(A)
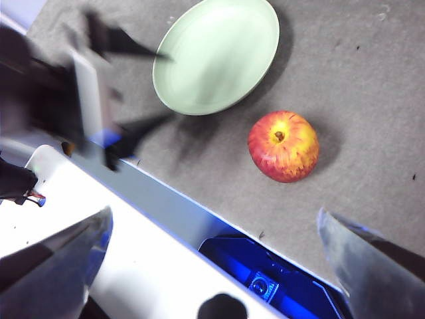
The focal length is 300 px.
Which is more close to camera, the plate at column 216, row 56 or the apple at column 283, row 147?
The apple
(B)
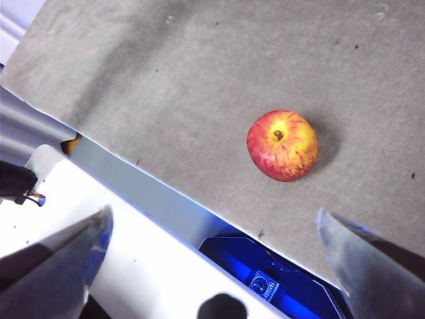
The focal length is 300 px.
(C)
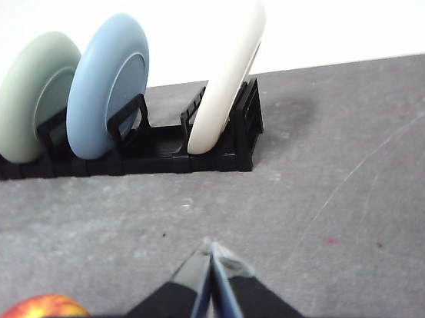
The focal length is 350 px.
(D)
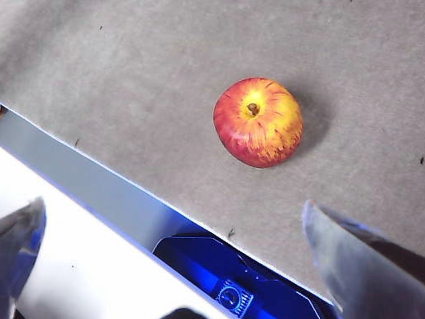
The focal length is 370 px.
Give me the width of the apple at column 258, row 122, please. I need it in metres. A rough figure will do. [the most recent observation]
0.08 metres
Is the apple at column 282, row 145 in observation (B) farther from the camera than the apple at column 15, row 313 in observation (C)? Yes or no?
Yes
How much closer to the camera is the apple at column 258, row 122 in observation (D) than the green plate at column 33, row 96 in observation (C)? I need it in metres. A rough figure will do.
0.14 metres
